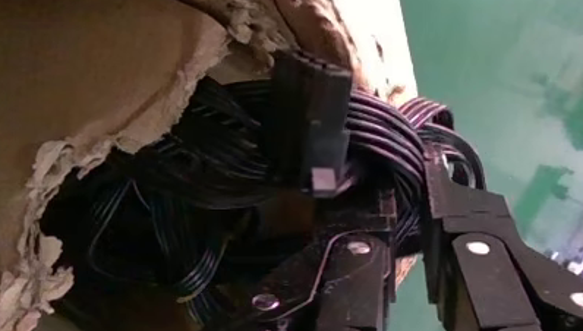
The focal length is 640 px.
What's the z-distance of pixel (53, 136) from the camera? Measure in centimeters.
It's roughly 13.5 cm from the lens.

What's the z-distance of pixel (5, 109) from the camera? Measure in centimeters.
It's roughly 14.3 cm from the lens.

What's the z-distance of pixel (18, 318) from the camera? Measure in centimeters.
It's roughly 12.5 cm from the lens.

What's the z-distance of pixel (73, 31) from the camera? Measure in centimeters.
It's roughly 14.3 cm from the lens.

What's the z-distance of pixel (343, 31) from the camera? Measure in centimeters.
It's roughly 12.0 cm from the lens.

What's the z-distance of pixel (320, 49) from the camera? Measure in centimeters.
It's roughly 12.3 cm from the lens.

How far is pixel (173, 94) from where the picture was taken? Measure in centimeters.
It's 12.9 cm away.

Pixel (73, 31) to pixel (18, 318), how far? Measure in centimeters.
I get 6.0 cm.

